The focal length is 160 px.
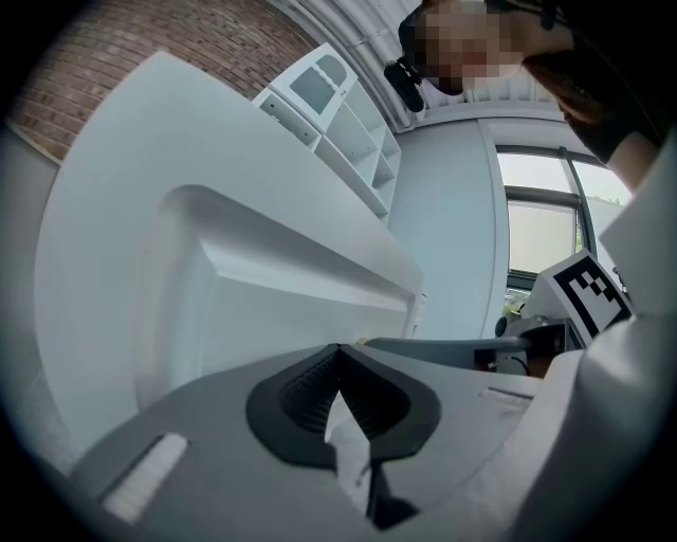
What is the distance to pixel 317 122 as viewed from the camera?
1.707 ft

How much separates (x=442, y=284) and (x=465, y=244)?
1.160 feet

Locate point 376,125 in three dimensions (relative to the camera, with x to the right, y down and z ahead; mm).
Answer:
(288, -1087, 954)

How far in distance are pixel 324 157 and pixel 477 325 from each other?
4.468 ft

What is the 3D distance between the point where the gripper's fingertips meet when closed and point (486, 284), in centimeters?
124.2

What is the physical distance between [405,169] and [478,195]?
2.565 ft

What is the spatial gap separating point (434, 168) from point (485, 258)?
3.244 feet

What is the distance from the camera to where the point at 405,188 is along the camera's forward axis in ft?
4.623

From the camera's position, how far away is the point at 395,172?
112.4 centimetres

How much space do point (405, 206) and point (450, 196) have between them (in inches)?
15.91

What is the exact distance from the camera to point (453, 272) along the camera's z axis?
3.310ft

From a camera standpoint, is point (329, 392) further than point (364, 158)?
No

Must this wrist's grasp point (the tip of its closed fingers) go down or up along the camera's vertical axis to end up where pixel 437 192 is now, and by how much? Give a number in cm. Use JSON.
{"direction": "up", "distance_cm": 73.8}

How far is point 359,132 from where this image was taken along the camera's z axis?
2.623ft

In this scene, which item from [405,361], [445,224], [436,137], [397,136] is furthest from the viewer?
[397,136]

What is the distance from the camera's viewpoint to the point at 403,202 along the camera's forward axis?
4.550ft

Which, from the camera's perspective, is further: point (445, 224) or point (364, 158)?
point (445, 224)

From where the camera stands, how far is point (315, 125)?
1.718ft

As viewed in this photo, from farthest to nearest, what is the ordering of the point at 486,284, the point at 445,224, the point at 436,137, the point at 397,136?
1. the point at 397,136
2. the point at 436,137
3. the point at 445,224
4. the point at 486,284

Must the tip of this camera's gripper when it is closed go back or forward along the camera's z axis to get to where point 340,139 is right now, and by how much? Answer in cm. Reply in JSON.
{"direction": "forward", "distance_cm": 76.7}

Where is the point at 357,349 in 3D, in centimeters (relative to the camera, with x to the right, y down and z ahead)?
(1.2, 5.3, 9.8)

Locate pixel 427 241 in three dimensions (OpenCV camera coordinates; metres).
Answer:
(0.719, -0.218, 1.174)

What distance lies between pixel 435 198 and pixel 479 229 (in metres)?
0.462

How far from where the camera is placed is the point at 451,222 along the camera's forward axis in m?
1.092

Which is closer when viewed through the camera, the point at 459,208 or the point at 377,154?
the point at 377,154

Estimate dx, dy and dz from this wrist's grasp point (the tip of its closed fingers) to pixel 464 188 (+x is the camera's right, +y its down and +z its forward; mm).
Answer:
(1071, -736, 958)

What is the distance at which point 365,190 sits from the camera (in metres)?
0.898
